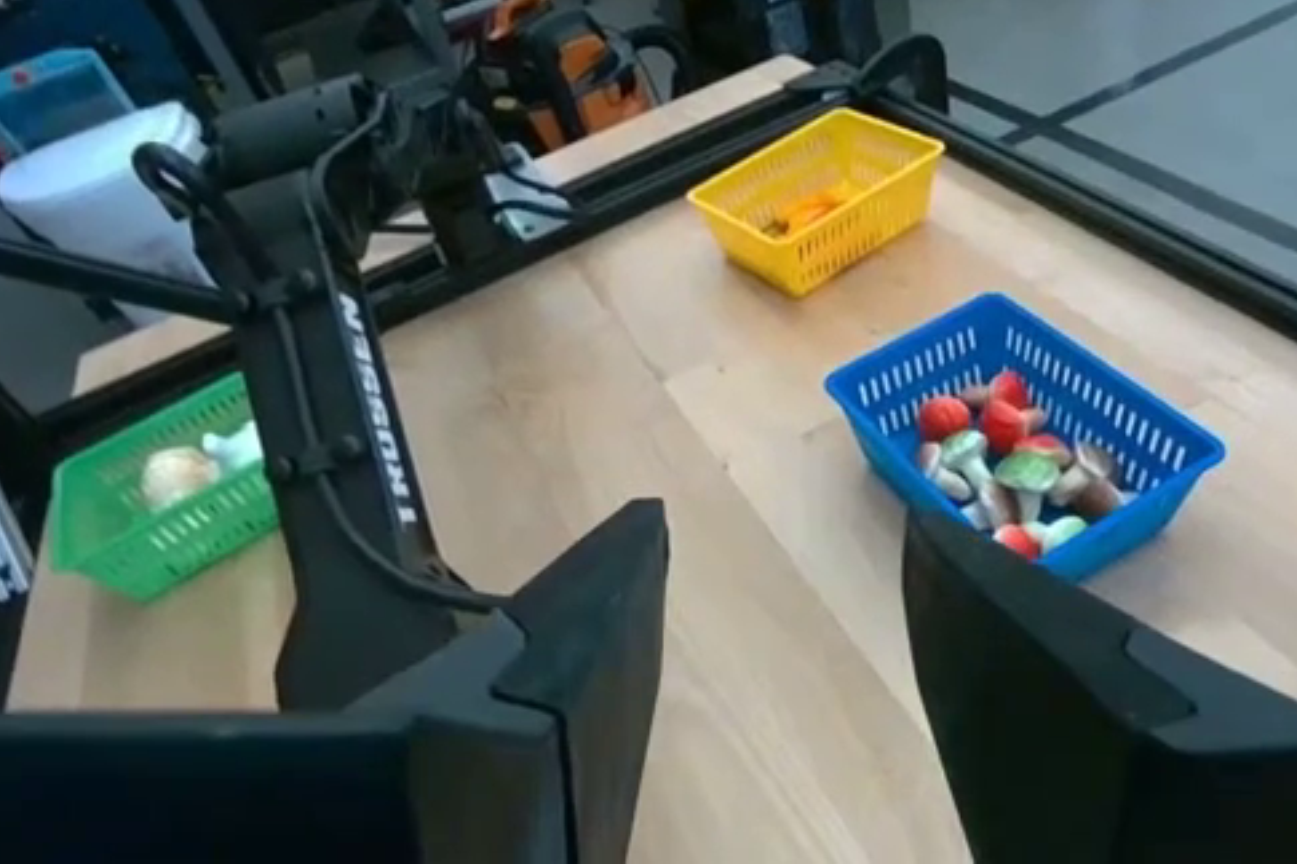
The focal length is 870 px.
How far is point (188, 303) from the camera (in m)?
0.63
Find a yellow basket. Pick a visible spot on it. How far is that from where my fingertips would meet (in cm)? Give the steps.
Where the fingertips would meet: at (794, 534), depth ≈ 10.9 cm
Yellow basket: at (851, 156), depth ≈ 67.4 cm
Ahead = object depth - fingertip depth = 67.4 - 10.9 = 56.5 cm
Right of the fingertips ≈ 9.9 cm
Down from the fingertips ≈ -19.7 cm
Distance = √(ahead² + right² + down²) = √(56.5² + 9.9² + (-19.7)²) = 60.6 cm
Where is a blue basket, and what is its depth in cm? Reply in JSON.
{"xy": [988, 338], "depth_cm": 47.5}
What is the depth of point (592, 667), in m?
0.07
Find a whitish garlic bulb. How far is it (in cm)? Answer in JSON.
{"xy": [180, 472], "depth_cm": 53.6}
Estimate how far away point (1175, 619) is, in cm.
37.2
